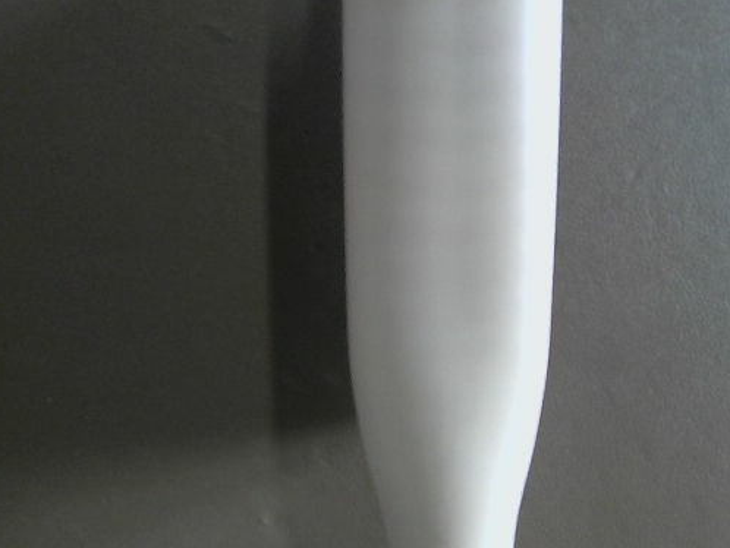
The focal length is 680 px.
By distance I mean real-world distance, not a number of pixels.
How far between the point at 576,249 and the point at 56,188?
0.465 feet

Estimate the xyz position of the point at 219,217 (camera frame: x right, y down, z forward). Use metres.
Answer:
(-0.039, -0.015, 0.184)

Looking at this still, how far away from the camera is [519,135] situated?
134mm

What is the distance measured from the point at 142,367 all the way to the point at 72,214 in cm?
4.5

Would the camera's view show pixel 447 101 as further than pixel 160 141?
No

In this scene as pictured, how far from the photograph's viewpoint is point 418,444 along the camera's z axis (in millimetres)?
126

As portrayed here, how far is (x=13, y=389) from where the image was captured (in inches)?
7.32

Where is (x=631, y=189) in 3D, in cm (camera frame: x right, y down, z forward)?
(7.4, -2.3, 18.7)

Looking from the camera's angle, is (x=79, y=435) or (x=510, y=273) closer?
(x=510, y=273)

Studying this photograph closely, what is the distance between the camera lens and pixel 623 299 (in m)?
0.19

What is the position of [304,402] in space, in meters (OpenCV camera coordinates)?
(-0.017, 0.036, 0.189)

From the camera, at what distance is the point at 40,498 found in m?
0.19

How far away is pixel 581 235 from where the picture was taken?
187mm

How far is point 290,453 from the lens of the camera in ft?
0.62

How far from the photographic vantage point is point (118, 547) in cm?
19.0

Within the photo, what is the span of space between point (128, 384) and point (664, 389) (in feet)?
0.49

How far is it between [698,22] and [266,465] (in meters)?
0.17

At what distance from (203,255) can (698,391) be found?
145mm

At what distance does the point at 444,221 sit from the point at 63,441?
127 millimetres

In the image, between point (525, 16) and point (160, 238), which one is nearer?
point (525, 16)

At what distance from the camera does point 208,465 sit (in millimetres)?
189
